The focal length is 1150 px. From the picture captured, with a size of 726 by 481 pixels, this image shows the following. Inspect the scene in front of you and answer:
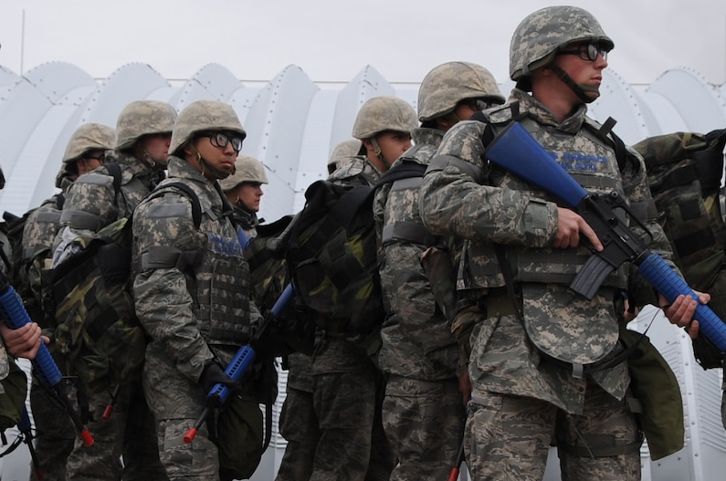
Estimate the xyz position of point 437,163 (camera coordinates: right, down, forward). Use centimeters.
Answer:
(28, -28, 430)

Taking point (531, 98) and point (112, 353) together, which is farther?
point (112, 353)

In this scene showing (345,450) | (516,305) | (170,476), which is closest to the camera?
(516,305)

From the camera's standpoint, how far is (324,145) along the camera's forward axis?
10.8 m

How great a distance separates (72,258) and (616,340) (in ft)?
9.04

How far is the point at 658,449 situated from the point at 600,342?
1.78 feet

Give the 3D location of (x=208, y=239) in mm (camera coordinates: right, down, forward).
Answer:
(-720, -3, 5360)

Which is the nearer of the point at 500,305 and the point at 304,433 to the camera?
the point at 500,305

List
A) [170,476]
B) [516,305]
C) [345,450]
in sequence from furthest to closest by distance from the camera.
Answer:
[345,450], [170,476], [516,305]

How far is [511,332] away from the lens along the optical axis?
162 inches

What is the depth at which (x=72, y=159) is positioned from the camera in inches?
318

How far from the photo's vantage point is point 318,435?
698cm

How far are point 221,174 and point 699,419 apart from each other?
4.66 meters

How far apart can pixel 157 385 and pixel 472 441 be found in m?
1.67

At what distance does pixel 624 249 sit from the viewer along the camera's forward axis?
416 centimetres

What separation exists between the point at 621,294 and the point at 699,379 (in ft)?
15.8

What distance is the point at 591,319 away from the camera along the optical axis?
4.12 metres

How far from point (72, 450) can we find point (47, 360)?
7.47 feet

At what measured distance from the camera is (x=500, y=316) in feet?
13.7

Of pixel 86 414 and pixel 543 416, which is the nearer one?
pixel 543 416

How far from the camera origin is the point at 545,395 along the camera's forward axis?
3.98 meters

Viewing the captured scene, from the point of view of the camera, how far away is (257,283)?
643 cm

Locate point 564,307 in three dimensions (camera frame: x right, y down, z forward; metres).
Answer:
(0.73, 0.24, 4.12)
